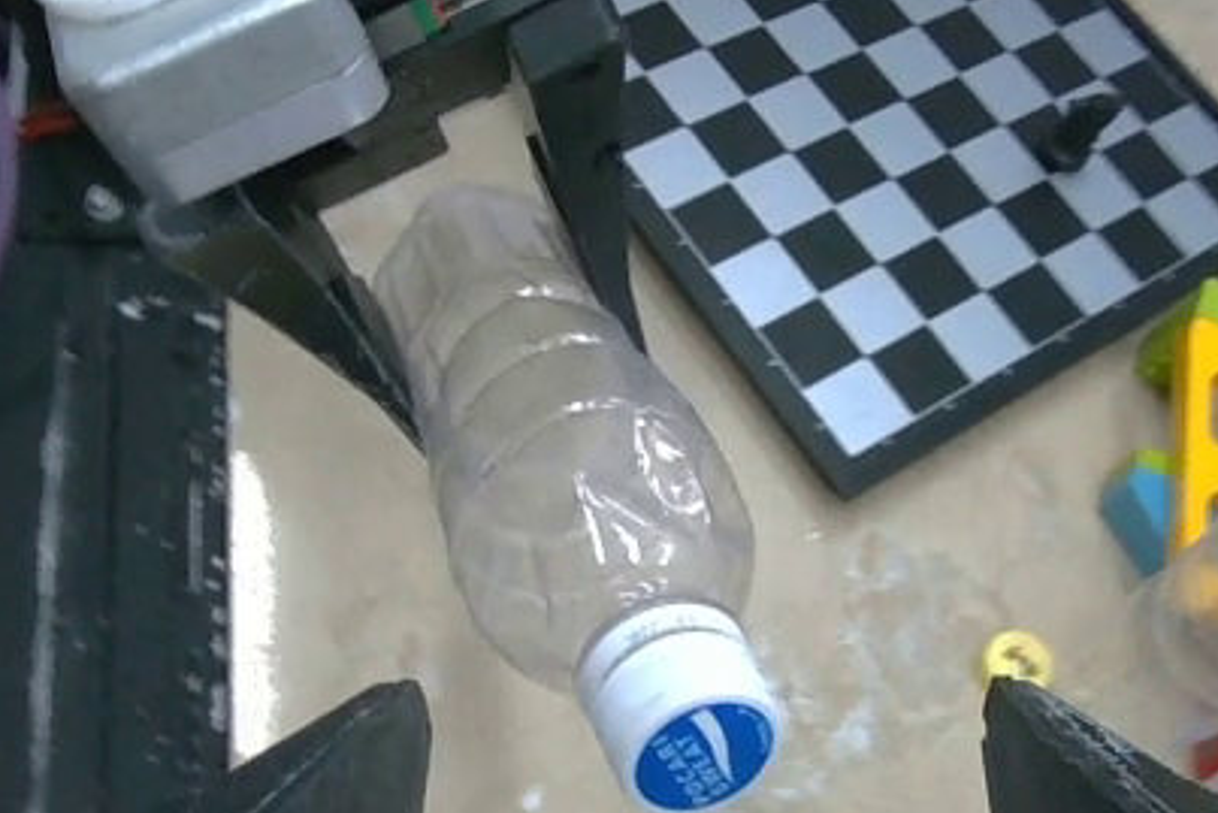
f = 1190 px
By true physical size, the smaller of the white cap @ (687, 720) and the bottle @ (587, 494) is the white cap.
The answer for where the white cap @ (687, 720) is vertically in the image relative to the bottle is down.
